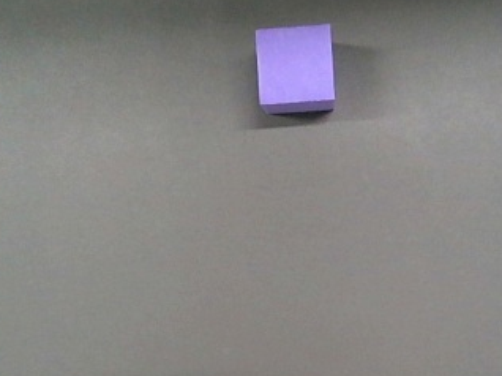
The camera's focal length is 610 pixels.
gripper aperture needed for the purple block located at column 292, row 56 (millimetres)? 60 mm
